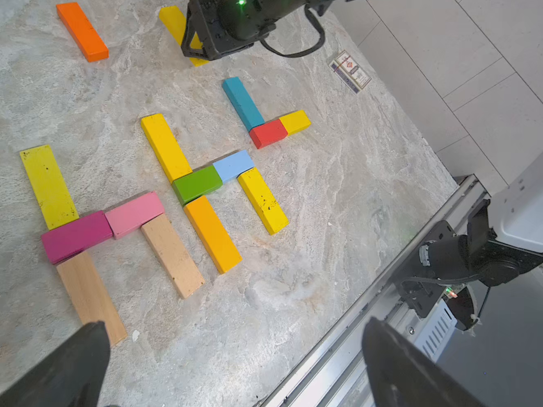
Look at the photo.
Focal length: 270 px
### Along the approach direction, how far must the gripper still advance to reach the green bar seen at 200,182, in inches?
About 9.8 inches, forward only.

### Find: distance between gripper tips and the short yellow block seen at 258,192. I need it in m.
That's about 0.289 meters.

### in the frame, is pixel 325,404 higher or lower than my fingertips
Pixel 325,404 is lower in the frame.

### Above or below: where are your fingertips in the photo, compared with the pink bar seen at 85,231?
In the photo, the fingertips are below the pink bar seen at 85,231.

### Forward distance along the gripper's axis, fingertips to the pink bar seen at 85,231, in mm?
The pink bar seen at 85,231: 165 millimeters.

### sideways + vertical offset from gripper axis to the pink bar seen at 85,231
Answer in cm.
The sideways and vertical offset from the gripper's axis to the pink bar seen at 85,231 is 15.5 centimeters left and 8.8 centimeters down.

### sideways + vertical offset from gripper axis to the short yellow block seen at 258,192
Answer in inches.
Move the gripper 1.1 inches right and 4.2 inches down.

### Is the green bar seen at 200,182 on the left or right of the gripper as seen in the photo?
Pretty sure it's left.

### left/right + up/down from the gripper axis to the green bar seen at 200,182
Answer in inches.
The alignment correction needed for the green bar seen at 200,182 in the gripper frame is 1.9 inches left and 3.2 inches down.

